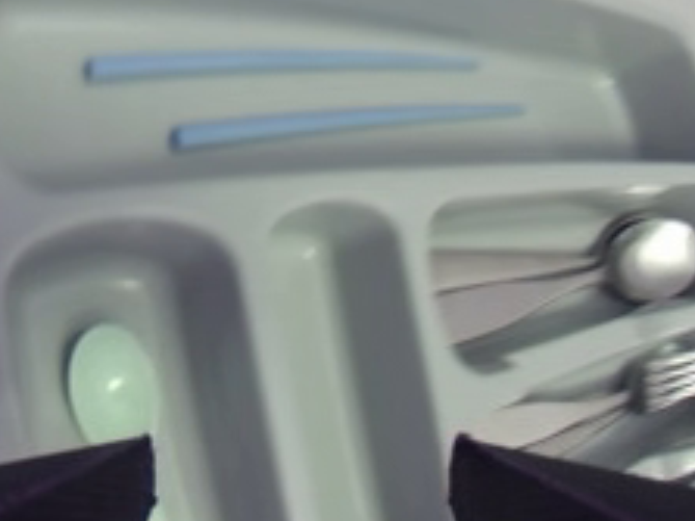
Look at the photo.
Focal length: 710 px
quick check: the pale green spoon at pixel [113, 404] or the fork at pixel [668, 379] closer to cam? pale green spoon
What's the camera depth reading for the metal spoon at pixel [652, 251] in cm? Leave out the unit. 32.7
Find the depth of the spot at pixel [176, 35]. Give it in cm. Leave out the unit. 21.8
